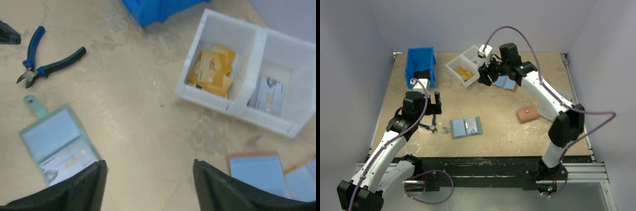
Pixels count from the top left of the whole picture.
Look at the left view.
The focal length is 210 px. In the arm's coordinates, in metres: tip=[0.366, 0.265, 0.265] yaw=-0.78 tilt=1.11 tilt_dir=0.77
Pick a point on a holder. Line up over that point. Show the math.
Holder: pixel (58, 145)
Spot straight below the gripper: (144, 188)
Error right in the image ≈ -0.160 m
Error up in the image ≈ 0.075 m
Image right, in the arm's axes = (cos(yaw), sin(yaw)) = (cos(-0.78), sin(-0.78)) = (0.711, -0.703)
Image up, in the arm's axes = (-sin(yaw), cos(yaw)) = (0.703, 0.711)
Move = error right × image right + error up × image up = -0.160 × (0.711, -0.703) + 0.075 × (0.703, 0.711) = (-0.061, 0.166) m
New position = tip + move = (0.366, 0.265) + (-0.061, 0.166) = (0.305, 0.431) m
Distance to move = √((-0.061)² + 0.166²) = 0.177 m
Already lined up (within 0.02 m)? 0.177 ≥ 0.02, so no
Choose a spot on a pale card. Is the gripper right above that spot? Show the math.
Pale card: pixel (68, 161)
Spot straight below the gripper: (144, 188)
Error right in the image ≈ -0.137 m
Error up in the image ≈ 0.045 m
Image right, in the arm's axes = (cos(yaw), sin(yaw)) = (cos(-0.78), sin(-0.78)) = (0.711, -0.703)
Image up, in the arm's axes = (-sin(yaw), cos(yaw)) = (0.703, 0.711)
Move = error right × image right + error up × image up = -0.137 × (0.711, -0.703) + 0.045 × (0.703, 0.711) = (-0.066, 0.128) m
New position = tip + move = (0.366, 0.265) + (-0.066, 0.128) = (0.300, 0.393) m
Distance to move = √((-0.066)² + 0.128²) = 0.144 m
Lined up (within 0.02 m)? 0.144 ≥ 0.02, so no
